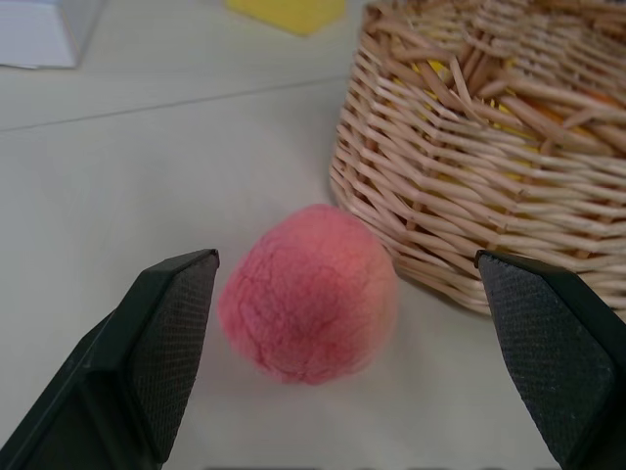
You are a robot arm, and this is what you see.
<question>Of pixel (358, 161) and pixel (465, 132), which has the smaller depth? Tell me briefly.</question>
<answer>Pixel (465, 132) is nearer the lens.</answer>
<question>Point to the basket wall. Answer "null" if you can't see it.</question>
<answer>(461, 197)</answer>
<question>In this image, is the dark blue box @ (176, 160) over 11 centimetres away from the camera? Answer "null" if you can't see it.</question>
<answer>null</answer>
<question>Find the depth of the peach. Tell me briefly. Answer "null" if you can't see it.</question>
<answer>About 12.6 centimetres from the camera.</answer>
